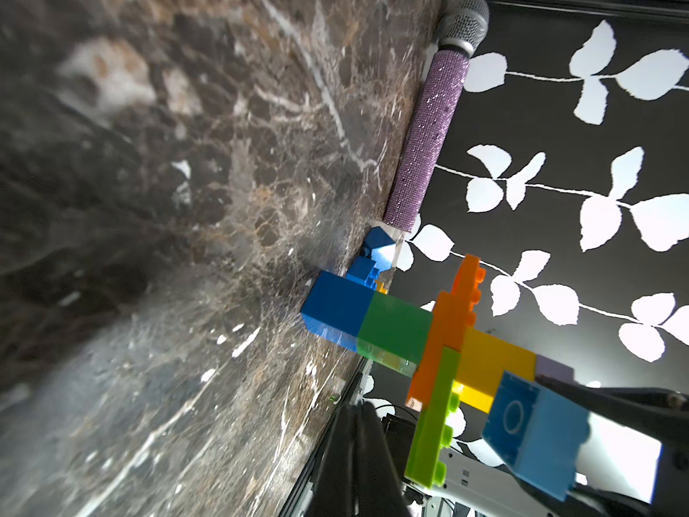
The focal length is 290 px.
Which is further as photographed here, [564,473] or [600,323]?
[600,323]

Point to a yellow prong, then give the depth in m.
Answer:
(496, 363), 0.159 m

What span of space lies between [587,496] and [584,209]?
2.101ft

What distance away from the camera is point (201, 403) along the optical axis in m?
0.115

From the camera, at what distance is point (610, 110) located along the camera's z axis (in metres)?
0.548

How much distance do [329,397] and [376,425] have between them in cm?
31.7

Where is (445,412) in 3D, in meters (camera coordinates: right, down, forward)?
(0.049, 0.070, 0.142)

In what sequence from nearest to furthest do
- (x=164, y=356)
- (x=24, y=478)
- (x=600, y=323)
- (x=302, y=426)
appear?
1. (x=24, y=478)
2. (x=164, y=356)
3. (x=302, y=426)
4. (x=600, y=323)

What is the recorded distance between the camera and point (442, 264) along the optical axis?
2.332 feet

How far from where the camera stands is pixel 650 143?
53.7cm

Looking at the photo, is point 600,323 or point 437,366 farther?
point 600,323

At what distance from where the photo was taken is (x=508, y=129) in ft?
2.012

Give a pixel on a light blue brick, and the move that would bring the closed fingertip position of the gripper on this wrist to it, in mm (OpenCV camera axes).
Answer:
(531, 438), offset (67, 15, 11)

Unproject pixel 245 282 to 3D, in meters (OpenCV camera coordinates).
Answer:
(-0.040, 0.009, 0.118)

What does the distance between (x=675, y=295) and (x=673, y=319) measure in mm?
47

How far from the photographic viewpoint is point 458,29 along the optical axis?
0.953ft

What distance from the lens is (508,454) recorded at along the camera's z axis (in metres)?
0.114

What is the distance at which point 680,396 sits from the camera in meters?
0.127

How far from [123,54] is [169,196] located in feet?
0.095
